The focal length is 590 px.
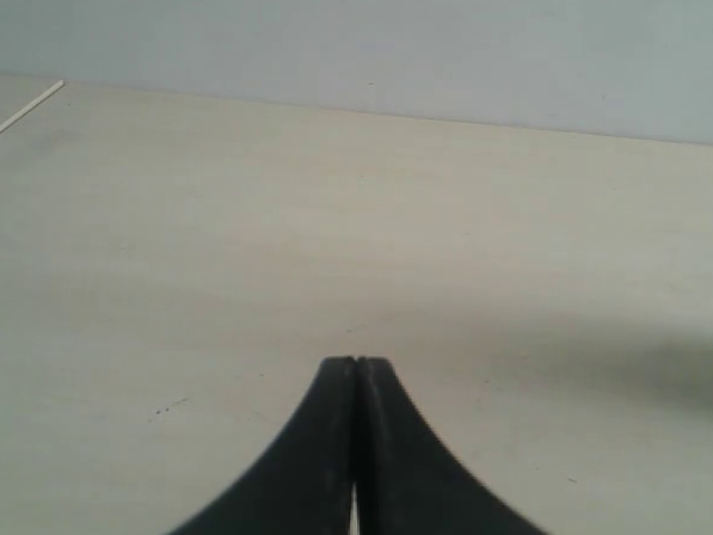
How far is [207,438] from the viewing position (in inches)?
12.21

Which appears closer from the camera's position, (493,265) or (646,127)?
(493,265)

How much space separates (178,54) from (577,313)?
0.481m

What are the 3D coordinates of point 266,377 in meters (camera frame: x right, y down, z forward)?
(-0.052, 0.064, 0.344)

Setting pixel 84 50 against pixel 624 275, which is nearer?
pixel 624 275

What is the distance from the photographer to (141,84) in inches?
25.59

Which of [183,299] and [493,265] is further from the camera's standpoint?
[493,265]

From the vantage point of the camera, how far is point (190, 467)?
0.297 metres

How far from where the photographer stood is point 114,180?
1.638 ft

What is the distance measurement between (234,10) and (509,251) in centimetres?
37.2

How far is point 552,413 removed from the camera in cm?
34.0

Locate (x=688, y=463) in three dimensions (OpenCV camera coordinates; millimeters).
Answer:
(176, 104, 320)

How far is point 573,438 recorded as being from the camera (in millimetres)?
327

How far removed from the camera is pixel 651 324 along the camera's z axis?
0.407m

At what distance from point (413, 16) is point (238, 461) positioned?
0.465 m

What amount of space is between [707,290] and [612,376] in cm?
13.8

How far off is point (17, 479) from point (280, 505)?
0.276 metres

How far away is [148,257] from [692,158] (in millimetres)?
549

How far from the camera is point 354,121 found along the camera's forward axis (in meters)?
0.633

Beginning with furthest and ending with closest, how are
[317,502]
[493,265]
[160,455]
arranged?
1. [493,265]
2. [160,455]
3. [317,502]

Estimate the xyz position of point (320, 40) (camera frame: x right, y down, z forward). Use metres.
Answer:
(-0.037, -0.237, 0.604)

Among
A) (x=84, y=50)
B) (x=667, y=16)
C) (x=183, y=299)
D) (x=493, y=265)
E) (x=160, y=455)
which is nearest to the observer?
(x=160, y=455)

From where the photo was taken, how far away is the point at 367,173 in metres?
0.543
